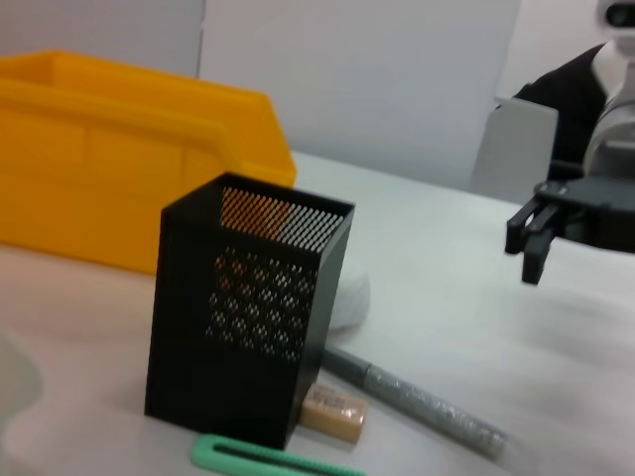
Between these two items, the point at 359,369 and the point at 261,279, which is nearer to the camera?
the point at 261,279

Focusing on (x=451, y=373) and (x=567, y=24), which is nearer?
(x=451, y=373)

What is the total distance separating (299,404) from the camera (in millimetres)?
303

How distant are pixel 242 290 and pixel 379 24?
2.039ft

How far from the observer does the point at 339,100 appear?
0.836m

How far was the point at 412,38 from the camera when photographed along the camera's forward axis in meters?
0.796

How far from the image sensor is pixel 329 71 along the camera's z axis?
82.4cm

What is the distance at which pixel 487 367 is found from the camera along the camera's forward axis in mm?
404

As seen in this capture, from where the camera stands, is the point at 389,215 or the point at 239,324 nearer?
the point at 239,324

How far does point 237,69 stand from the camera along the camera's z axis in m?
0.837

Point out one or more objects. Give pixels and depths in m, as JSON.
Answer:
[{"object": "pen holder", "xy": [249, 328], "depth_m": 0.274}]

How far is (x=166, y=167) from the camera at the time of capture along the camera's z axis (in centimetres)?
38.8

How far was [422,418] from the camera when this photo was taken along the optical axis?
337 mm

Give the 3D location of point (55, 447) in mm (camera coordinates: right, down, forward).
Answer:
(-114, 92, 271)

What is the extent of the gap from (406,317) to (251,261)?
21.6 cm

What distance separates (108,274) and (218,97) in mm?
170

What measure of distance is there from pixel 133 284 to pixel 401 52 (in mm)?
533

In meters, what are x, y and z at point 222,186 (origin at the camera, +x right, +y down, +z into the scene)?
(-0.047, -0.029, 0.321)
